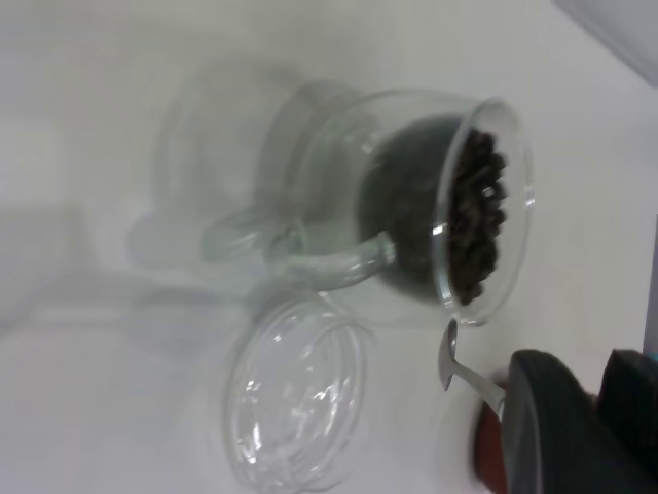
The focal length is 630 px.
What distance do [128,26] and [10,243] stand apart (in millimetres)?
77

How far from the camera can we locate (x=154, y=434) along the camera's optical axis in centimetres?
23.5

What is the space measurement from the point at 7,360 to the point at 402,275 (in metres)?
0.135

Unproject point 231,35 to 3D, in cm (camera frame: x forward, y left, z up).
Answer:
(23.7, 3.9, 8.2)

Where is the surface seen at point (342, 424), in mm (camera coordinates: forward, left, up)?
(331, -4, -89)

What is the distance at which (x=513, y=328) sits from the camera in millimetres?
499

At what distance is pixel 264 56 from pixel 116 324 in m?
0.119

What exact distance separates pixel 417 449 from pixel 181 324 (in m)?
0.218

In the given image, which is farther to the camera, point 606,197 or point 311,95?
point 606,197

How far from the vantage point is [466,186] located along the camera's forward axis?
24.0cm

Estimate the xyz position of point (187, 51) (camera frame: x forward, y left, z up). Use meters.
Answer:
(0.223, 0.052, 0.071)

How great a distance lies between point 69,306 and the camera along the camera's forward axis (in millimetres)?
202

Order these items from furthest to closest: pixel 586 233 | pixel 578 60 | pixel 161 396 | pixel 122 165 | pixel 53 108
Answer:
1. pixel 586 233
2. pixel 578 60
3. pixel 161 396
4. pixel 122 165
5. pixel 53 108

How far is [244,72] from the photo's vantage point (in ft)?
0.802

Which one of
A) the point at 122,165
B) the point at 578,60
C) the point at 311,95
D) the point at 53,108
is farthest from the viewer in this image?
the point at 578,60

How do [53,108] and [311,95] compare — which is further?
[311,95]

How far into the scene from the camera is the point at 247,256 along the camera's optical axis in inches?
10.22

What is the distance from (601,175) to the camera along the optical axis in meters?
0.635

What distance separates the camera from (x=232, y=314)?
258 millimetres

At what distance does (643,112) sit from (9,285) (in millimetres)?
725

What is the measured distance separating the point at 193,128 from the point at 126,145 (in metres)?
0.029

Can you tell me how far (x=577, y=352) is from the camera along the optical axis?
25.21 inches

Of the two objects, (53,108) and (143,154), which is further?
(143,154)
